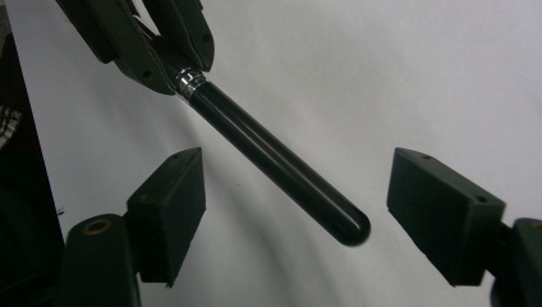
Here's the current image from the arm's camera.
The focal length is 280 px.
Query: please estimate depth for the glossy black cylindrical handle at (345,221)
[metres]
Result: 0.085 m
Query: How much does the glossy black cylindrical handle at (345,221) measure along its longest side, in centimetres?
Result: 7.6 cm
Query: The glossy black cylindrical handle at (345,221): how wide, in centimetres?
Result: 1.1 cm
